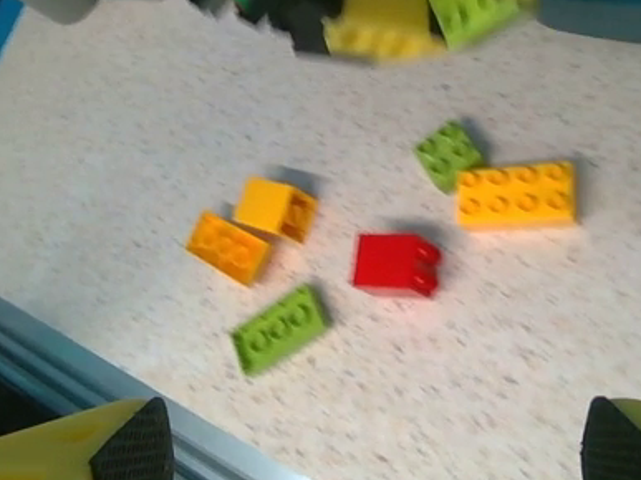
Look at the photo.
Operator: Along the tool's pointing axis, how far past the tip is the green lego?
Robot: 0.281 m.
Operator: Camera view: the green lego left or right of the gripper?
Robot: Right.
